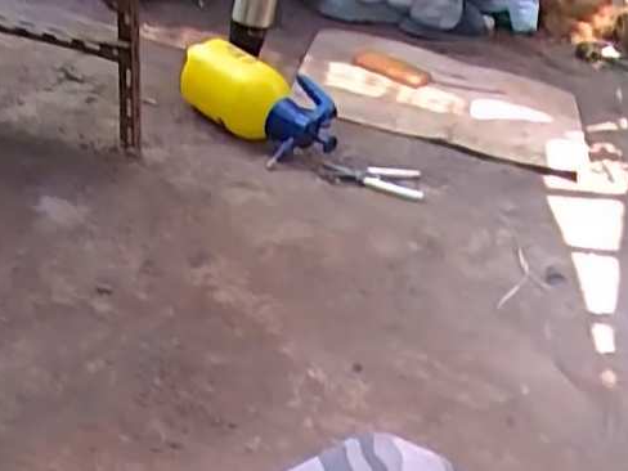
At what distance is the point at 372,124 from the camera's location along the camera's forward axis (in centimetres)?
149.7

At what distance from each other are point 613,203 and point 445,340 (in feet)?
1.770

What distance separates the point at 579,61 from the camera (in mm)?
2014

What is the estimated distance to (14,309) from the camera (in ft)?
3.260

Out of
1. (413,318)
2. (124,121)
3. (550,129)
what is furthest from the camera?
(550,129)

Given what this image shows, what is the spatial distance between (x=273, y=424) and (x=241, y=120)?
704 mm

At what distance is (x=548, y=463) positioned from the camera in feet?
3.020

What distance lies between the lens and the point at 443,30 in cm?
206.0

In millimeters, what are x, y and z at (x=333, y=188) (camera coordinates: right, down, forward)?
(32, -77, 1346)

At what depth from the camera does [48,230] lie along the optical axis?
1.123m

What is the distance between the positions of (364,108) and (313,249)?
0.422m

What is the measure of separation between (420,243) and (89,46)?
23.76 inches

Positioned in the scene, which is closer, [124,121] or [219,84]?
[124,121]

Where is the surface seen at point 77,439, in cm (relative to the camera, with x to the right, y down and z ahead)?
(-24.3, 21.0, 84.3)

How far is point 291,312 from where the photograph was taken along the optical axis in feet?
3.627

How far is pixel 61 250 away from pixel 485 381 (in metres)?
0.573

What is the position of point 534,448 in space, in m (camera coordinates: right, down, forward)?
(0.248, 0.240, 0.936)

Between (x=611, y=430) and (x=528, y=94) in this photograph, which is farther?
(x=528, y=94)

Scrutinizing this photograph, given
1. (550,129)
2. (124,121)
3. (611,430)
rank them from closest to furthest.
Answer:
(611,430), (124,121), (550,129)

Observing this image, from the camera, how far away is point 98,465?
82.0 centimetres

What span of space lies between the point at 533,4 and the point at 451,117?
0.661 m

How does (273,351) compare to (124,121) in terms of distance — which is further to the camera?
(124,121)

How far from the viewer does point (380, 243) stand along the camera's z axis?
4.058 ft
